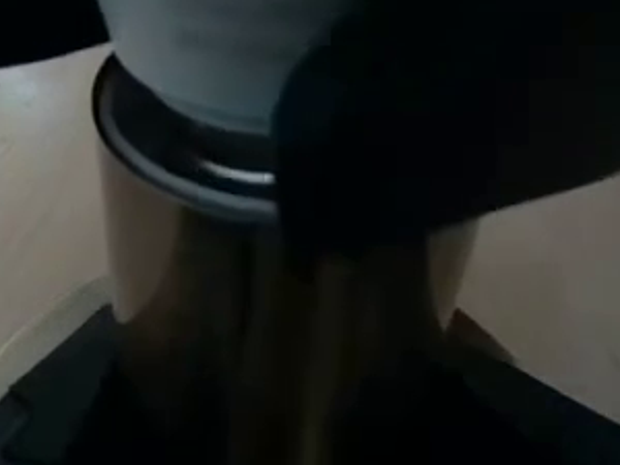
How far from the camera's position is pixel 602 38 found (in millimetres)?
51

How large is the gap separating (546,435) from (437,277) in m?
0.018

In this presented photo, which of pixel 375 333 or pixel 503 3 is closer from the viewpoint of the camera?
pixel 503 3

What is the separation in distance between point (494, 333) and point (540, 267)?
0.027 meters

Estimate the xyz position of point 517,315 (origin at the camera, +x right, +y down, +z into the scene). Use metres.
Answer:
(0.044, 0.018, 0.155)

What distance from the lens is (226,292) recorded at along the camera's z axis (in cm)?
6.5

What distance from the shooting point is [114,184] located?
66 millimetres

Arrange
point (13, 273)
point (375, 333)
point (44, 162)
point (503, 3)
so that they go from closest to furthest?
point (503, 3), point (375, 333), point (13, 273), point (44, 162)

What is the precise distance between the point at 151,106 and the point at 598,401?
11.1cm

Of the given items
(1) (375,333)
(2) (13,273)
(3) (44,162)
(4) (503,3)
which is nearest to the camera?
(4) (503,3)

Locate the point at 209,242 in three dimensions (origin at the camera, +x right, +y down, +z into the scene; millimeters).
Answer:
(-10, 1, 62)

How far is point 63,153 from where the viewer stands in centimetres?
18.7

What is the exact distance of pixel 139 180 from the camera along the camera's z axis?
0.062m

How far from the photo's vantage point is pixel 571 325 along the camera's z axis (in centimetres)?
15.5

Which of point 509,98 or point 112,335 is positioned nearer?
point 509,98

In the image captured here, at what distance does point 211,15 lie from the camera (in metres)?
0.053

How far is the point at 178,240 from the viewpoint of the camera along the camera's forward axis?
63 mm

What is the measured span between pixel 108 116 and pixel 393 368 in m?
0.041

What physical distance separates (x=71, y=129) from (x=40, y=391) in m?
0.142

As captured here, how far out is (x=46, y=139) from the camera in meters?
0.192

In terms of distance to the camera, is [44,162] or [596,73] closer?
[596,73]

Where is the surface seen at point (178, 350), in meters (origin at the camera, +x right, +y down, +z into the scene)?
(-0.015, 0.013, 0.072)
